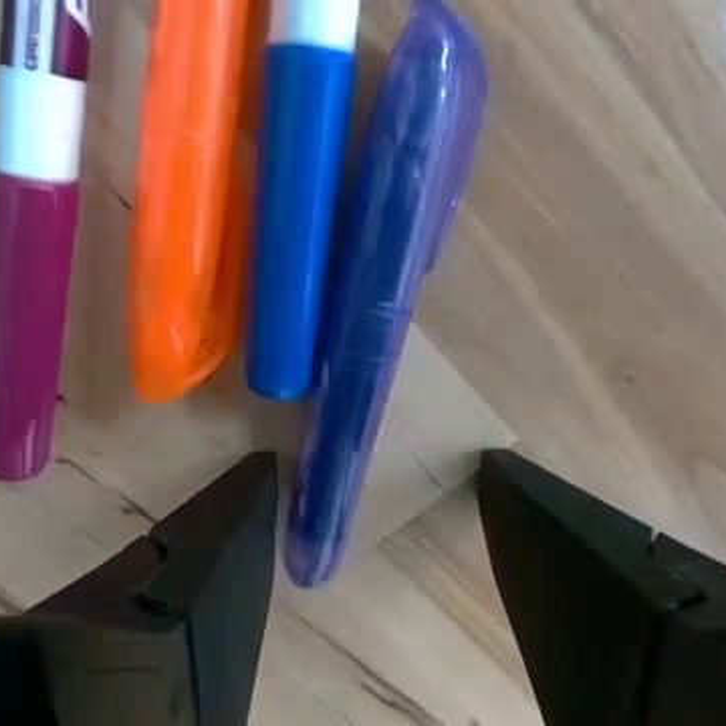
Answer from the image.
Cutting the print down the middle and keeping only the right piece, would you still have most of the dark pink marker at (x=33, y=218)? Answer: No.
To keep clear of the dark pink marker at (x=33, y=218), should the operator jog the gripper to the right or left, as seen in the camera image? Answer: Right.
